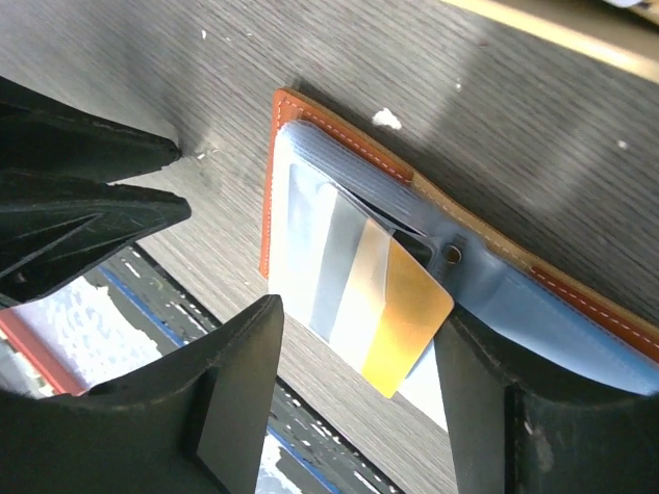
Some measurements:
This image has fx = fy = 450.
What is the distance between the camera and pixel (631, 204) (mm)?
109 mm
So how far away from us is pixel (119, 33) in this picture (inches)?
8.1 in
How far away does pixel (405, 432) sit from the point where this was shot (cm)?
22.7 cm
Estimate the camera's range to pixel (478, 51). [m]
0.115 m
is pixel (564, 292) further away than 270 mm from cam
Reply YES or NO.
NO
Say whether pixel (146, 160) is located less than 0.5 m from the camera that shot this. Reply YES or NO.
YES
